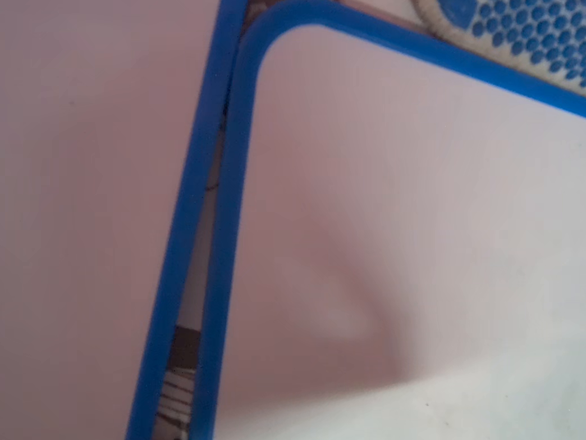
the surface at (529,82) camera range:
11 centimetres
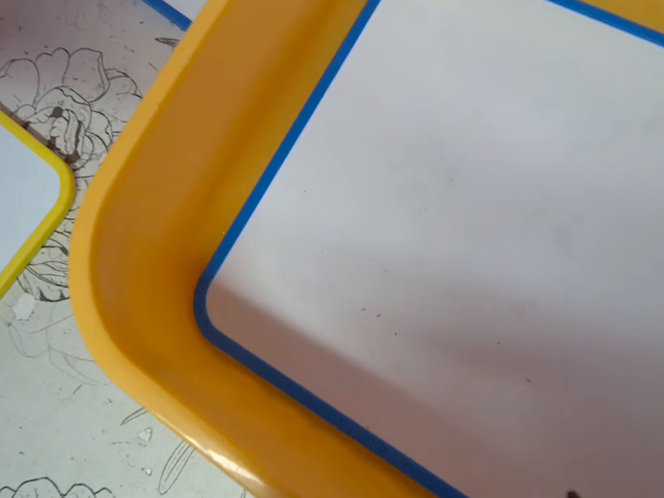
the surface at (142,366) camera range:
15 centimetres
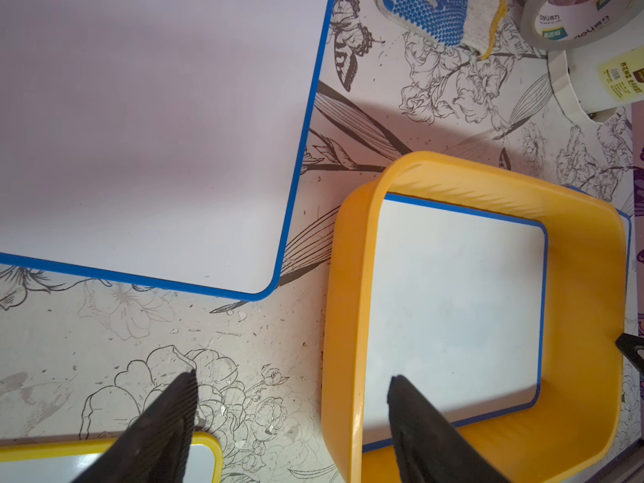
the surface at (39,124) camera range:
14 centimetres
